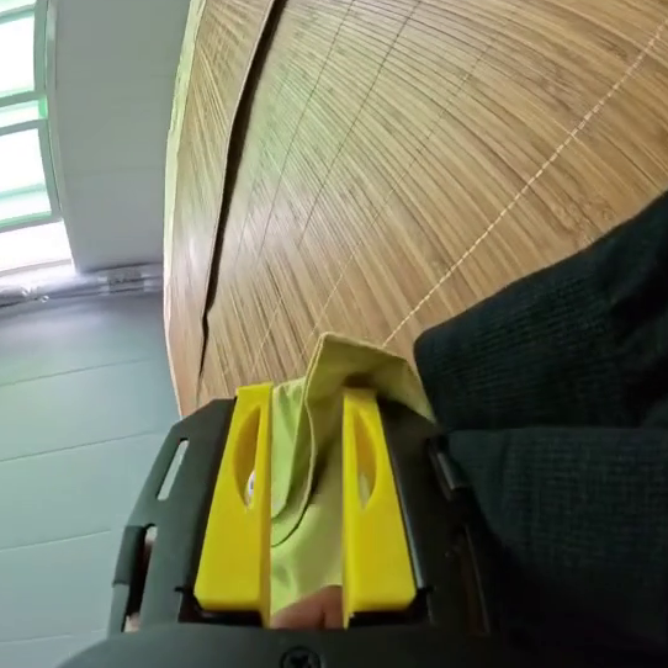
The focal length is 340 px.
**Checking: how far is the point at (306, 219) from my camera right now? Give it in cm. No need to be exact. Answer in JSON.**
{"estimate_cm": 23}

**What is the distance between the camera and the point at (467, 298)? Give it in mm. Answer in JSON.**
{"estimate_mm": 128}

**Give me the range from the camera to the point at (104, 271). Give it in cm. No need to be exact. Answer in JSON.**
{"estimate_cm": 198}

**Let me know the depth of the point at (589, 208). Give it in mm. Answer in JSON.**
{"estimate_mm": 86}

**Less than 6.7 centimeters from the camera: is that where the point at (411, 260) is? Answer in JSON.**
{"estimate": false}

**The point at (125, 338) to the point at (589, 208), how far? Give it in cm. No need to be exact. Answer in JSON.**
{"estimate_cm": 243}

